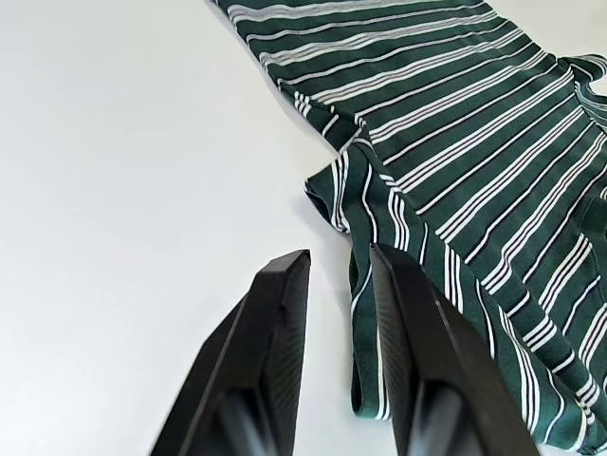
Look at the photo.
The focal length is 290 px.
depth reading for point (176, 203):
17 cm
d(point (352, 386), point (221, 162)):
16 cm
point (21, 246) camera distance:
14 cm
